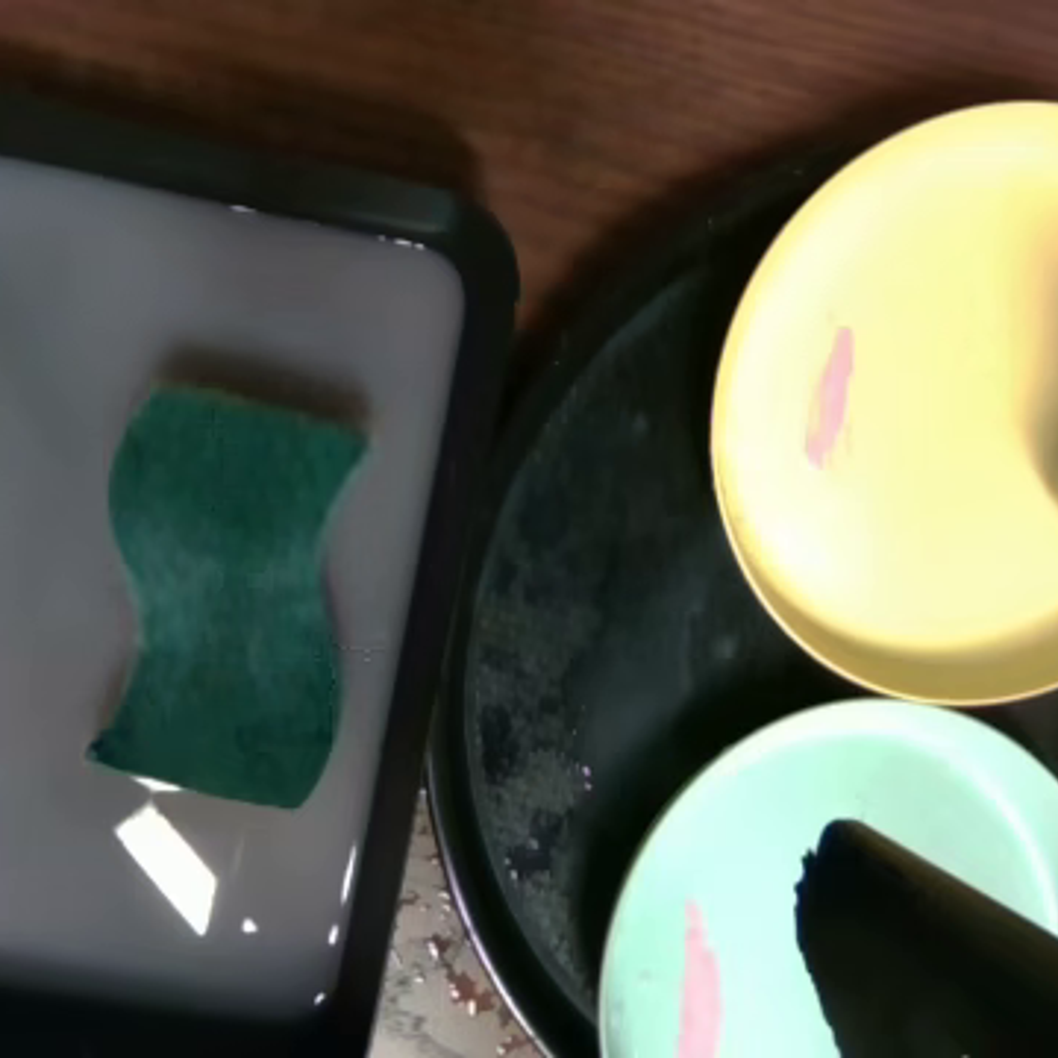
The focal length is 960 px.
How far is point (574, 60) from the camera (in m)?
0.302
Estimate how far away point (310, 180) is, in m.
0.271
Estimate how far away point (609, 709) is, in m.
0.316
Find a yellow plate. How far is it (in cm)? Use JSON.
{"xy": [994, 407], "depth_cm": 31.5}
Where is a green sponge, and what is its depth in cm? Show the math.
Location: (230, 468)
Edges: (207, 791), (242, 401)
Size in the image = √((242 - 207)² + (791 - 401)²) = 392 px
Physical size ≈ 11.1 cm
Distance = focal length · physical size / size in the image = 960 · 11.1 / 392 = 27.2 cm
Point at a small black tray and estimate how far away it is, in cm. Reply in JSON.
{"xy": [624, 659], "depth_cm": 31.5}
